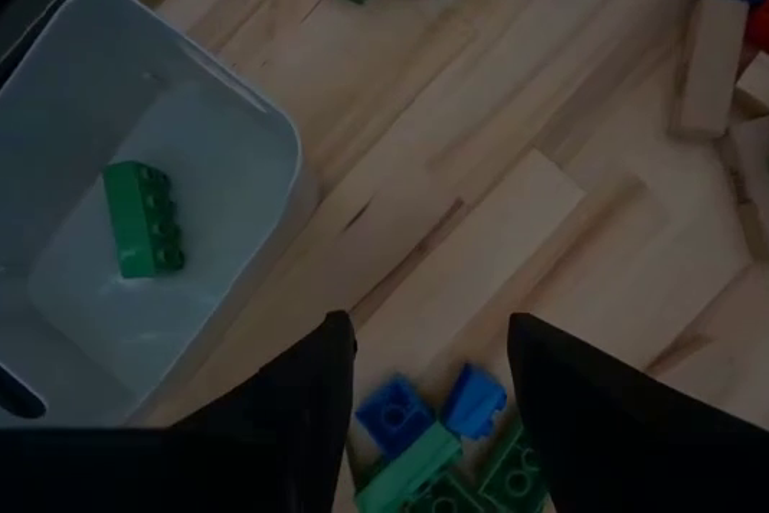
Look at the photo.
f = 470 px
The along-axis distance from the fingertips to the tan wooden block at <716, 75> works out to 178 mm.
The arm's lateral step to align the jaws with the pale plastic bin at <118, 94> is 169 mm left.
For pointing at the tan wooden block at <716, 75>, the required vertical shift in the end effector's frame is up.
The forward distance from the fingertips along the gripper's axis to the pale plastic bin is 183 mm.
